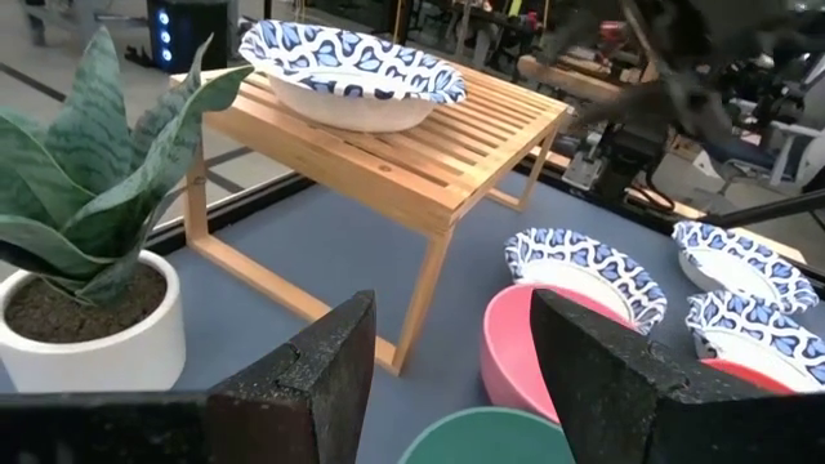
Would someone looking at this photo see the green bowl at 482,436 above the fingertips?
no
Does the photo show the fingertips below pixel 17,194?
yes
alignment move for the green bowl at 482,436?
right: 3.1 centimeters, then down: 15.0 centimeters
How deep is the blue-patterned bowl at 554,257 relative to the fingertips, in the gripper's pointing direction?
39.1 centimeters
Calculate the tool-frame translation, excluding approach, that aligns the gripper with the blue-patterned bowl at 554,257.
right: 16.3 centimeters, then down: 14.9 centimeters
